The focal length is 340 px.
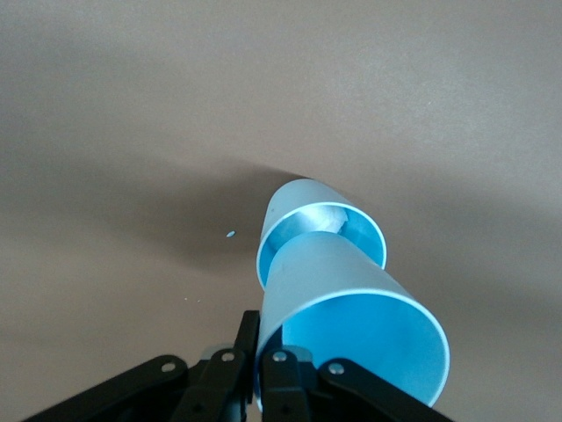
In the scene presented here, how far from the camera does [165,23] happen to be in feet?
0.71

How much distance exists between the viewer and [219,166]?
253 mm

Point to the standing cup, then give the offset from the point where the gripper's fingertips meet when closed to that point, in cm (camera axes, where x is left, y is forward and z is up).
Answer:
(290, 212), offset (-1.4, 2.6, 6.4)

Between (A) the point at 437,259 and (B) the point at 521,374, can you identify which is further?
(B) the point at 521,374

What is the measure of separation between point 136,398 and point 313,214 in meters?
0.18

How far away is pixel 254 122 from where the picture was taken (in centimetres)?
24.4

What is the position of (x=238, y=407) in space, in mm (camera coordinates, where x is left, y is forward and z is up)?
(14, 107, -61)

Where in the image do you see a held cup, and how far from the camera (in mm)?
[347, 321], 193 mm

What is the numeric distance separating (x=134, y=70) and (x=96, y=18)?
3.6cm

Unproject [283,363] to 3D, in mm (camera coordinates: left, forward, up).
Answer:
(0, 114, -50)

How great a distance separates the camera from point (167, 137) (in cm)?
24.3

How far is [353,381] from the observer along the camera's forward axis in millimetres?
104

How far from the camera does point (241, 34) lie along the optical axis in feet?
0.73

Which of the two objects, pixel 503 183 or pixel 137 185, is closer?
pixel 137 185

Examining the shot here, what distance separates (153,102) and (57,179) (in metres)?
0.09

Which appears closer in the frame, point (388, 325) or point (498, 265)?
point (388, 325)

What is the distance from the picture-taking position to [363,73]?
9.37 inches

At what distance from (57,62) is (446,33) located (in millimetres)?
262

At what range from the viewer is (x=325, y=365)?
113 mm
